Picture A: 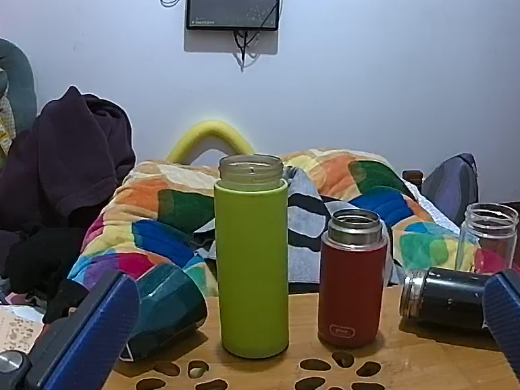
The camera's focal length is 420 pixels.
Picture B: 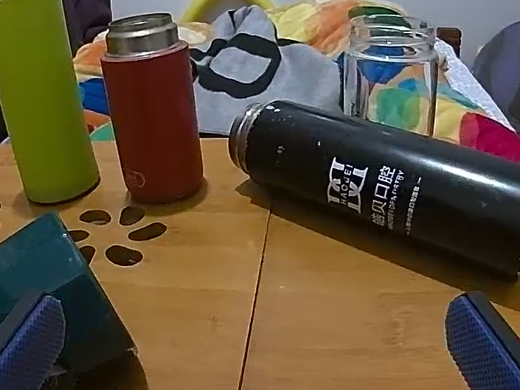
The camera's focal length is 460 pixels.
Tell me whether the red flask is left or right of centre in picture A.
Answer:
Right
